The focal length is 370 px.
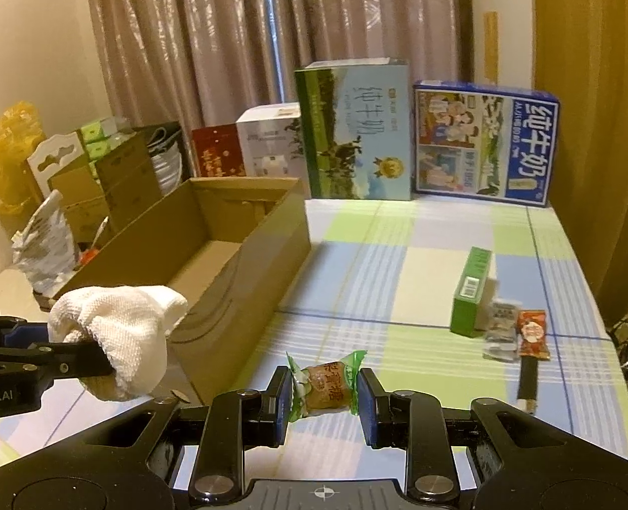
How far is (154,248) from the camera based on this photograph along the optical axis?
21.99 inches

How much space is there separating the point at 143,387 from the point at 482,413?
0.153 meters

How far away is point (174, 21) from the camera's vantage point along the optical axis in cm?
142.5

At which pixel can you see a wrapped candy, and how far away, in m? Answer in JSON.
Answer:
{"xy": [324, 386], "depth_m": 0.134}

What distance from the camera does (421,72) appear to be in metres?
1.412

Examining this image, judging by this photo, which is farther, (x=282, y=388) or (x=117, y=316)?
(x=117, y=316)

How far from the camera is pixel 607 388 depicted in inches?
12.61

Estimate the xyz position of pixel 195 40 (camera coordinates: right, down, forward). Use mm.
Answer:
(-550, -1006, 1479)

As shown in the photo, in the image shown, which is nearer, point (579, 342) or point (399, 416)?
point (399, 416)

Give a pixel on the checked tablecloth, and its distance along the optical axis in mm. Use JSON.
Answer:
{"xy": [375, 265], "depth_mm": 573}

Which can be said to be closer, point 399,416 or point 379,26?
point 399,416

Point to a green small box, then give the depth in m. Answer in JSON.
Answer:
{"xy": [472, 292], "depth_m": 0.415}

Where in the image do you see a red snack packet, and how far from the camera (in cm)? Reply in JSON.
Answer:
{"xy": [532, 333], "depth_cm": 39.5}

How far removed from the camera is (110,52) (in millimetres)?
1612

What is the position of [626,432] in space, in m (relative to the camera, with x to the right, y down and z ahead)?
(0.340, 0.184, 0.266)

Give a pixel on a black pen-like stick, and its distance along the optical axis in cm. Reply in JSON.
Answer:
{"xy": [528, 384], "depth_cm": 35.0}

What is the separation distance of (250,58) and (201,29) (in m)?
0.284

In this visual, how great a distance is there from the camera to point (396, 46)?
4.398 feet

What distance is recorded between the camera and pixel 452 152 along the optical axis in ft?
2.220

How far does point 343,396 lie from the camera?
13.3cm

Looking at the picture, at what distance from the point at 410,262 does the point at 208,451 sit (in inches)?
20.95

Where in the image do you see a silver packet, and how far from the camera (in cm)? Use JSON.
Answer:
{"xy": [503, 328], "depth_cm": 40.3}

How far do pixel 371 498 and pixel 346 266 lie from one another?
1.748 ft
